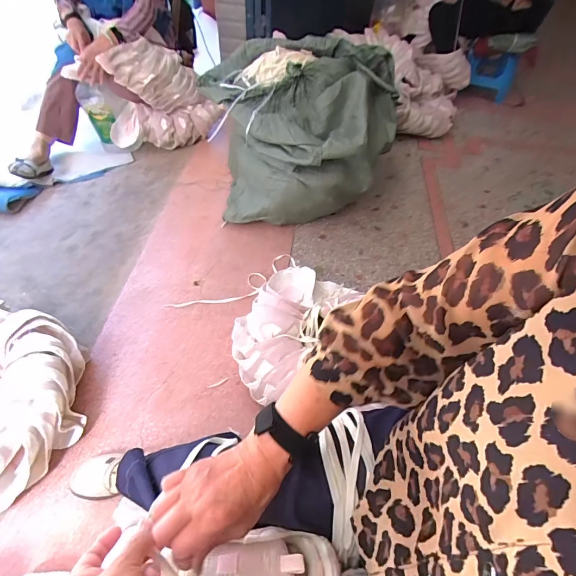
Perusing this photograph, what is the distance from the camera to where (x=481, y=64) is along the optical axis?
2.014 meters

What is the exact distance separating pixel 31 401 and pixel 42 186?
1067 mm

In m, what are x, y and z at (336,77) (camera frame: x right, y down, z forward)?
(0.154, -0.671, 1.107)

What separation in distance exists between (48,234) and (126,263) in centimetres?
35.4

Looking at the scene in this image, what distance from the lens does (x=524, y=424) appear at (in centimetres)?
19.1

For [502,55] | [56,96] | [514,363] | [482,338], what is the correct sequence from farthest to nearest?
[502,55] > [56,96] > [482,338] > [514,363]

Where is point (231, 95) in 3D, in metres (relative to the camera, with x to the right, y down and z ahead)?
(-0.184, -0.629, 1.131)

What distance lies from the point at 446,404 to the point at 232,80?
1.274m

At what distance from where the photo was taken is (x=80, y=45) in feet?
4.237

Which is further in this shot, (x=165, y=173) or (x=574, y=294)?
(x=165, y=173)

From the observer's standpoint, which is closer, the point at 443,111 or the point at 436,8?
the point at 443,111

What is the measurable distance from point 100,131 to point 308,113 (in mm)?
965

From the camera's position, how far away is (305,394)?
325mm

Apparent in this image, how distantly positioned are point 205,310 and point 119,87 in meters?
0.988

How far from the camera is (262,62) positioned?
3.753 ft

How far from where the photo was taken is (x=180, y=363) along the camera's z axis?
0.963 metres

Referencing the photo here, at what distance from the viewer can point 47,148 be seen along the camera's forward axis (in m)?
1.435

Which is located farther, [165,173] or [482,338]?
[165,173]

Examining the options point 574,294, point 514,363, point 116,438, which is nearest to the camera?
point 574,294

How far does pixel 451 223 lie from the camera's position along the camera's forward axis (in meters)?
1.425

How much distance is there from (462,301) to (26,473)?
91.4cm

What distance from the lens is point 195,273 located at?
1.151m

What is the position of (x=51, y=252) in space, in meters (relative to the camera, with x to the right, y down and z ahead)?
(-0.824, -0.122, 1.209)
